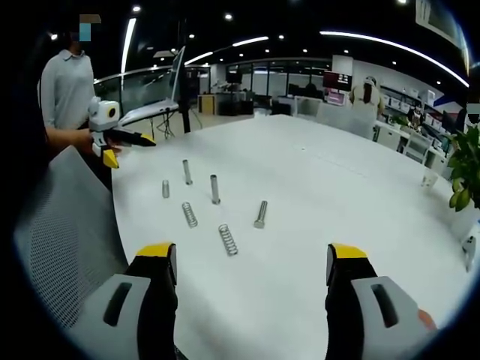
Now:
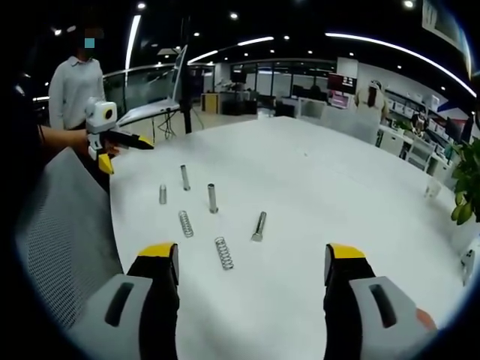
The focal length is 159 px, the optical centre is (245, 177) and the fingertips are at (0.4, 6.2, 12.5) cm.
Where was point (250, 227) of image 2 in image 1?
[252, 215]
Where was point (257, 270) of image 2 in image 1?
[261, 255]
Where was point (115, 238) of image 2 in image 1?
[119, 232]
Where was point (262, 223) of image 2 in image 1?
[263, 211]
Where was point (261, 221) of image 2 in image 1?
[263, 210]
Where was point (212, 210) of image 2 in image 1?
[214, 201]
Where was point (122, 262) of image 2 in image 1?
[126, 256]
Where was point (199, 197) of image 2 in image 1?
[202, 190]
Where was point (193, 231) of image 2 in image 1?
[197, 221]
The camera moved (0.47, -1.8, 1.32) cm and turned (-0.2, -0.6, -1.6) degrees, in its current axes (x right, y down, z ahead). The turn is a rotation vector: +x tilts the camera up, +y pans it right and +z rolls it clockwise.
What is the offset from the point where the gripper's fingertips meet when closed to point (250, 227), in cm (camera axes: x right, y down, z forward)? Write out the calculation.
In image 1: (252, 215)
Lens distortion: too large to triangulate
Depth ≈ 26.2 cm
Right of the camera ≈ 0.9 cm
Down from the camera ≈ 8.6 cm
From the fingertips = (right, down, depth) - fingertips = (0.9, 8.6, 26.2) - (0.4, 6.2, 12.5) = (0.5, 2.4, 13.7) cm
Between the fingers? no
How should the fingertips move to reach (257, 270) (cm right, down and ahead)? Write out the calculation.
In image 1: (261, 255)
Lens distortion: too large to triangulate
Depth ≈ 19.2 cm
Right of the camera ≈ 1.7 cm
Down from the camera ≈ 12.9 cm
From the fingertips = (right, down, depth) - fingertips = (1.7, 12.9, 19.2) - (0.4, 6.2, 12.5) = (1.3, 6.7, 6.7) cm
Between the fingers? no
